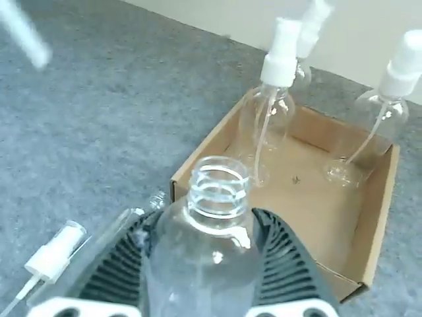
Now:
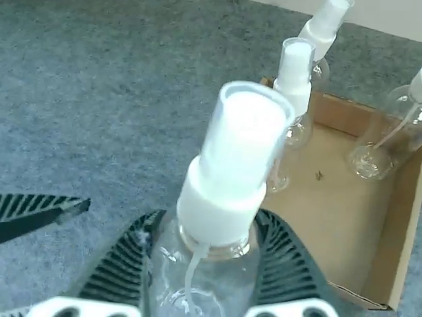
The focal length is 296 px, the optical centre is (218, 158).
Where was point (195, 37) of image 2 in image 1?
[192, 61]
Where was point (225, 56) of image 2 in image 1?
[218, 78]
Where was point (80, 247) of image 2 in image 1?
[43, 216]
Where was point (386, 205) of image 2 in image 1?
[357, 211]
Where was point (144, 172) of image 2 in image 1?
[126, 156]
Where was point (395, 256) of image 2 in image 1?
[368, 242]
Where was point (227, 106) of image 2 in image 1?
moved
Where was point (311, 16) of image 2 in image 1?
hidden
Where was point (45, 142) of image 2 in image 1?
[30, 119]
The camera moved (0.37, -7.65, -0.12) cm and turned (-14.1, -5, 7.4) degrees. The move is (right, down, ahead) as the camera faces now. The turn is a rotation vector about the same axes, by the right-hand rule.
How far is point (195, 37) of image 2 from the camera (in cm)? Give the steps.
Same point in image 1: (192, 61)
Lens distortion: small
With the camera's turn undone = (192, 61) rotated by (14.1, 5, -7.4) degrees = (198, -24)
Parallax in y = -24 - 37 = -61 px
Pixels from centre = -24 - 158 = -182 px
Depth = (focal length * move down - pixels from centre * move ahead) / parallax = (296 * (-7.65) - (-182) * (-0.12)) / (-61) = (-2264.4 - 21.84) / (-61) = -2286.24 / (-61) = 37.5 cm
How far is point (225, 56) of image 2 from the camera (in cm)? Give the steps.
Same point in image 1: (218, 78)
Lens distortion: small
With the camera's turn undone = (218, 78) rotated by (14.1, 5, -7.4) degrees = (229, -9)
Parallax in y = -9 - 56 = -65 px
Pixels from centre = -9 - 158 = -167 px
Depth = (focal length * move down - pixels from centre * move ahead) / parallax = (296 * (-7.65) - (-167) * (-0.12)) / (-65) = (-2264.4 - 20.04) / (-65) = -2284.44 / (-65) = 35.1 cm
